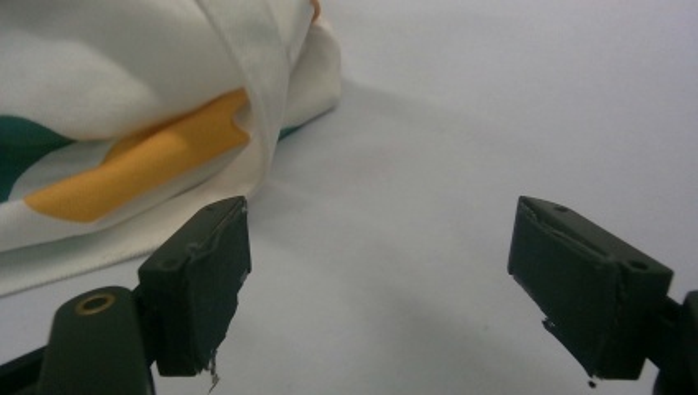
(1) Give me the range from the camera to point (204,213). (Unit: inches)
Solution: 3.4 in
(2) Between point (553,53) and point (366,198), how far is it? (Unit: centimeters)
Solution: 17.4 cm
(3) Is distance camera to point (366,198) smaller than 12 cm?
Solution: no
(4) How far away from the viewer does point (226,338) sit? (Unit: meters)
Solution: 0.133 m
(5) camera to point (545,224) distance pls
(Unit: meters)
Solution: 0.081 m
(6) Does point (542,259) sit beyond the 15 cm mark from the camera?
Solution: no
